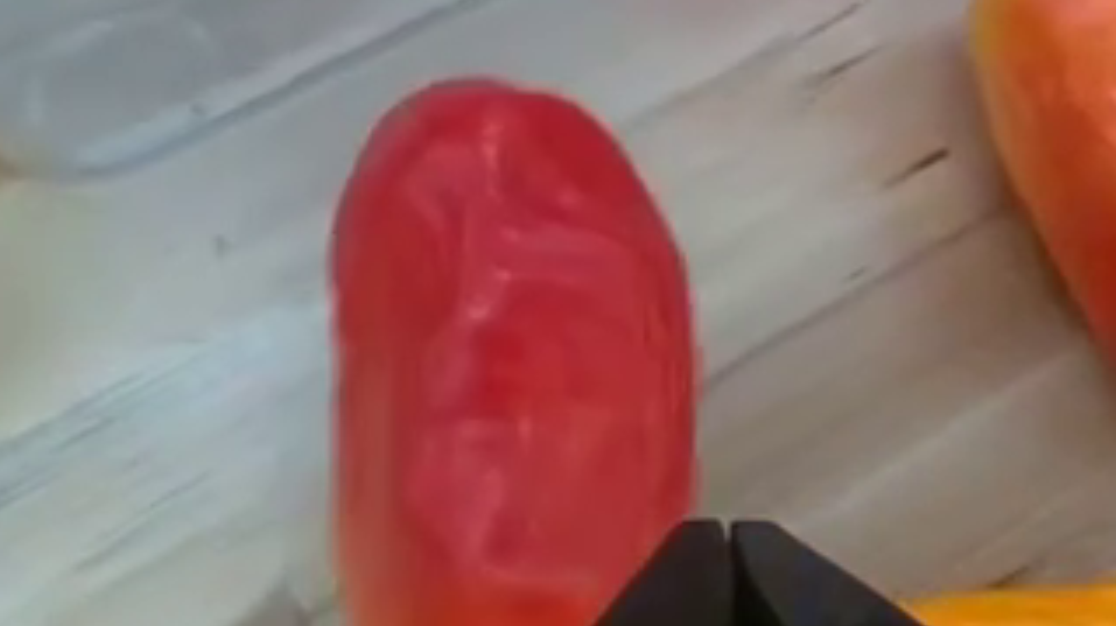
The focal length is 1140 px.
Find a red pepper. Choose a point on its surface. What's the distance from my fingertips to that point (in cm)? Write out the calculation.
Where the fingertips would meet: at (738, 570), depth ≈ 11.0 cm
Red pepper: at (512, 326), depth ≈ 16.3 cm
Forward = object depth - fingertip depth = 16.3 - 11.0 = 5.3 cm
Right of the fingertips ≈ -2.7 cm
Down from the fingertips ≈ -2.6 cm
Distance = sqrt(forward^2 + right^2 + down^2) = sqrt(5.3^2 + (-2.7)^2 + (-2.6)^2) = 6.5 cm
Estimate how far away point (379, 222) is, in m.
0.175
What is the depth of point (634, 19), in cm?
23.8
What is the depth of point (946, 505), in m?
0.234
